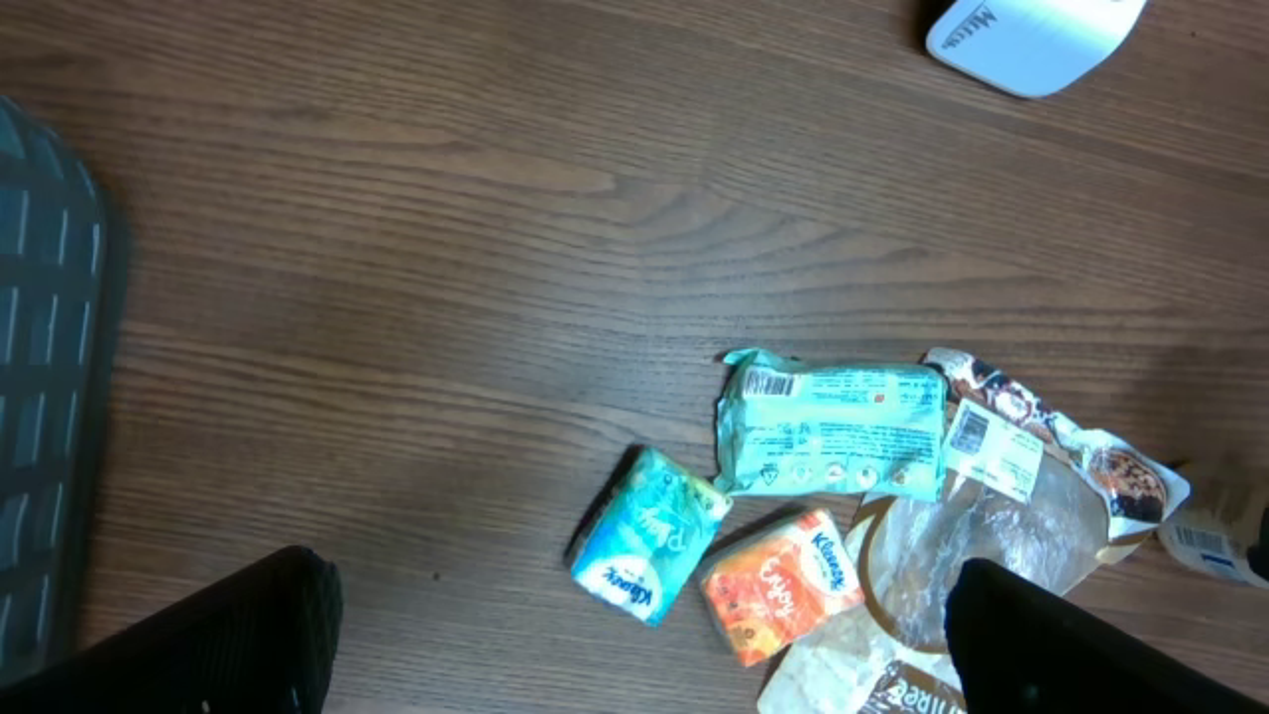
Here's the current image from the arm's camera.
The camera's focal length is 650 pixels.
Question: Figure out the length of the pale green wipes packet. In centimetres, please.
Answer: Around 11.5 cm.

Question: the pale green wipes packet how wide
In centimetres, please.
Answer: Around 6.5 cm.

Question: How far away from the viewer does the pale green wipes packet sit (centimetres)?
Answer: Around 33.1 cm.

